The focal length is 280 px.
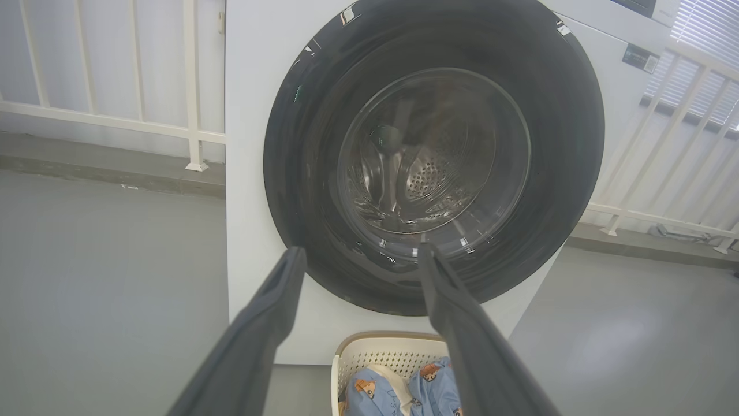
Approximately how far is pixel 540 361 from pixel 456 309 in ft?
2.944

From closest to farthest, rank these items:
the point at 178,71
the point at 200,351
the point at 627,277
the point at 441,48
the point at 441,48, the point at 200,351, the point at 178,71, the point at 627,277

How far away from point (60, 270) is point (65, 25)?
91.9 cm

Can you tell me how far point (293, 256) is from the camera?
0.097 metres

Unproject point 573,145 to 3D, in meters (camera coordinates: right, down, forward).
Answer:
(0.285, -0.108, 0.395)

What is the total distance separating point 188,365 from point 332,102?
574 millimetres

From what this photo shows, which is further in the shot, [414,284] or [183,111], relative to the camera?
[183,111]

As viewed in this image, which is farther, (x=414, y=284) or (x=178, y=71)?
(x=178, y=71)

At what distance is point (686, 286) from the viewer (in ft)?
4.526

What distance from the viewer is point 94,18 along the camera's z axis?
0.945 metres

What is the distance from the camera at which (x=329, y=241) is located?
0.439m

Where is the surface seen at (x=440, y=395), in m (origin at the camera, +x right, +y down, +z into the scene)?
(0.124, 0.304, 0.497)

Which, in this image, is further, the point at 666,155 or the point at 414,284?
the point at 666,155

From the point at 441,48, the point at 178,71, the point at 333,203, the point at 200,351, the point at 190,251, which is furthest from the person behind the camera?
the point at 178,71

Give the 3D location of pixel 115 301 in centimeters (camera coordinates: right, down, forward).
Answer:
(-60.4, 18.6, 65.4)

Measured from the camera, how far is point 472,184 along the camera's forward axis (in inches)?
19.25

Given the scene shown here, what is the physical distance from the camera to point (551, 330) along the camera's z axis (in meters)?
0.900

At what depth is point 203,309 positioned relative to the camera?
68.8 centimetres

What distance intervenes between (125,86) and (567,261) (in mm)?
2054

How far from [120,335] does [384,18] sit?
0.762 meters

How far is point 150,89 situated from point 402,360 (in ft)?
4.369

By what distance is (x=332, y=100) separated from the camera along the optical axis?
1.156ft

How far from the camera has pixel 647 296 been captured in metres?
1.212
